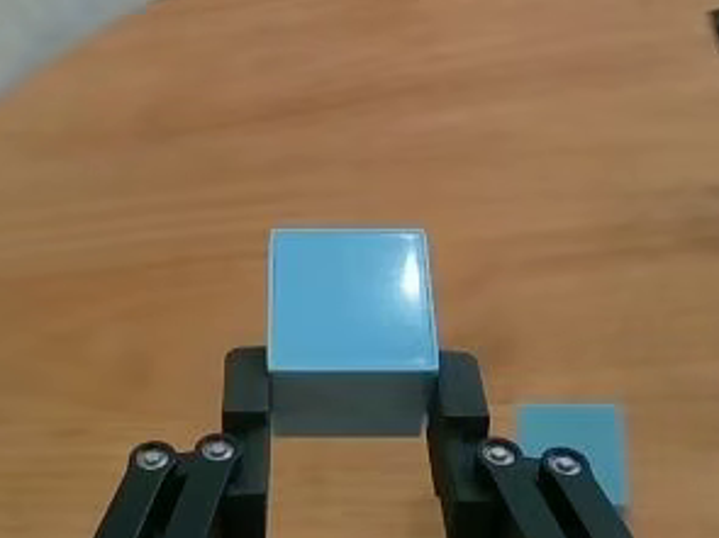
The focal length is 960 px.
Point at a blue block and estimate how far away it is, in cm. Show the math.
Pixel: (354, 332)
Opposite edges: (353, 230), (353, 434)
Apparent span = 434 - 230 = 204 px
Real span ≈ 3.8 cm
Depth = focal length * real span / apparent span = 960 * 3.8 / 204 = 17.9 cm
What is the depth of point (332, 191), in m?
0.441
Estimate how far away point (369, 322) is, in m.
0.171
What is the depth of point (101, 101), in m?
0.530
